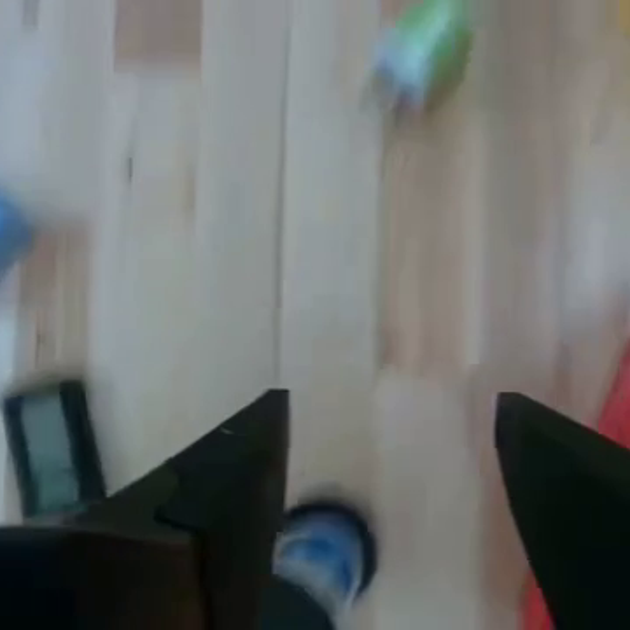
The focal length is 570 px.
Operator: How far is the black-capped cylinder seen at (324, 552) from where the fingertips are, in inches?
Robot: 4.9 inches
